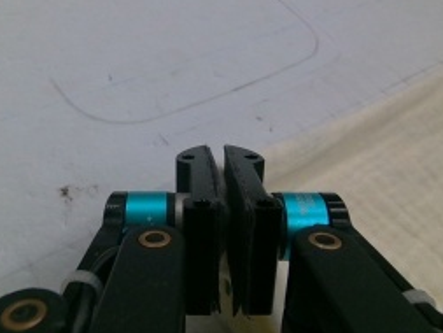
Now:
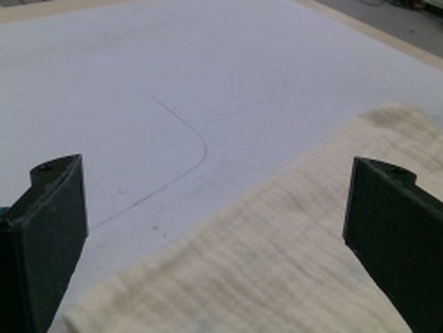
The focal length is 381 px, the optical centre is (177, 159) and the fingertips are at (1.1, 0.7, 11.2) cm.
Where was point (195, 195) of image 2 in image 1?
[306, 90]
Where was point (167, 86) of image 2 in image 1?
out of view
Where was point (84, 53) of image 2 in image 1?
out of view
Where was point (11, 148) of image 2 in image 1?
[90, 11]
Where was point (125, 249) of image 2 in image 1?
[223, 136]
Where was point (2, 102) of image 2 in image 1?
out of view
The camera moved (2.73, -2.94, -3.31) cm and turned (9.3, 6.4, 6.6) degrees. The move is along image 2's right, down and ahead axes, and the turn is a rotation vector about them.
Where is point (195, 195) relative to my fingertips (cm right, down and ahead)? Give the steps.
Same point in image 1: (306, 90)
Lens distortion: small
Corrected for the turn = (306, 90) rotated by (-9.3, -6.4, -6.6) degrees = (253, 142)
Parallax in x = 253 - 195 = 58 px
Pixels from centre = 253 - 177 = 76 px
Depth = (focal length · move right - pixels from centre · move ahead) / parallax = (381 · 2.73 - 76 · (-3.31)) / 58 = (1040.13 - (-251.56)) / 58 = 1291.69 / 58 = 22.3 cm
Right of the camera = (x - centre x) · depth / focal length = (195 - 177) · 22.3 / 381 = 1.1 cm
Down from the camera = (y - centre y) · depth / focal length = (195 - 159) · 22.3 / 381 = 2.1 cm
Offset = (right, down, depth) - fingertips = (1.1, 2.1, 22.3) - (1.1, 0.7, 11.2) = (0.0, 1.4, 11.1) cm
Would the fingertips close on that exact spot? no
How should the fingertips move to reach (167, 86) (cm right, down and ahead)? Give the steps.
Same point in image 1: out of view, so can't triangulate
Depth by eye ≈ 30.3 cm
Right of the camera = (x - centre x) · depth / focal length = (167 - 177) · 30.3 / 381 = -0.8 cm
Down from the camera = (y - centre y) · depth / focal length = (86 - 159) · 30.3 / 381 = -5.8 cm
Offset = (right, down, depth) - fingertips = (-0.8, -5.8, 30.3) - (1.1, 0.7, 11.2) = (-1.9, -6.5, 19.1) cm
Would the fingertips close on that exact spot? no
